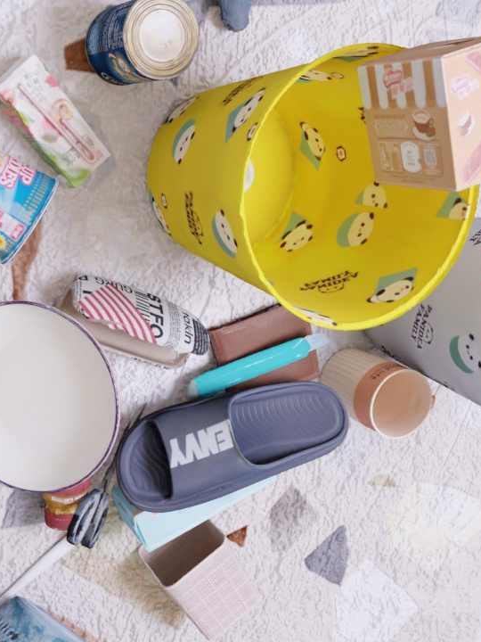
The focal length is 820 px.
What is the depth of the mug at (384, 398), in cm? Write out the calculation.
Edge pixels: (325, 363), (426, 416)
Physical span across the view ~ 13.5 cm
Span in the image = sqrt((426 - 325)**2 + (416 - 363)**2) = 114 px
Depth = focal length * physical span / span in the image = 820 * 13.5 / 114 = 97.1 cm
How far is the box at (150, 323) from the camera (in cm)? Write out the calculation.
Edge pixels: (61, 296), (209, 349)
Physical span across the view ~ 16.5 cm
Span in the image = sqrt((209 - 61)**2 + (349 - 296)**2) = 157 px
Depth = focal length * physical span / span in the image = 820 * 16.5 / 157 = 86.2 cm
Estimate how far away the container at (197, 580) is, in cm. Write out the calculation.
Edge pixels: (140, 547), (214, 639)
Physical span across the view ~ 13.7 cm
Span in the image = sqrt((214 - 140)**2 + (639 - 547)**2) = 118 px
Depth = focal length * physical span / span in the image = 820 * 13.7 / 118 = 95.2 cm
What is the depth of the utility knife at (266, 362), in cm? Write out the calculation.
Edge pixels: (187, 392), (326, 337)
Physical span across the view ~ 16.6 cm
Span in the image = sqrt((326 - 187)**2 + (392 - 337)**2) = 149 px
Depth = focal length * physical span / span in the image = 820 * 16.6 / 149 = 91.4 cm
